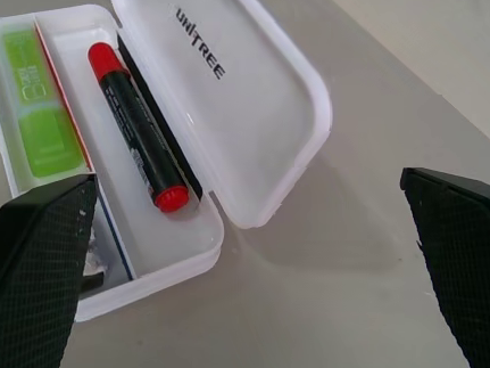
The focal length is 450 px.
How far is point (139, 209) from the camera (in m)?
0.229
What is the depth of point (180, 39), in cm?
24.0
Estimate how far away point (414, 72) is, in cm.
34.4
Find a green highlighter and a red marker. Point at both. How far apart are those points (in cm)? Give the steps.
Green highlighter: at (54, 152), depth ≈ 22.7 cm
Red marker: at (157, 166), depth ≈ 22.5 cm
Difference across the image ≈ 5.4 cm
Depth difference = 22.7 - 22.5 = 0.2 cm
Distance = √(difference across the image² + depth difference²) = √(5.4² + 0.2²) = 5.4 cm
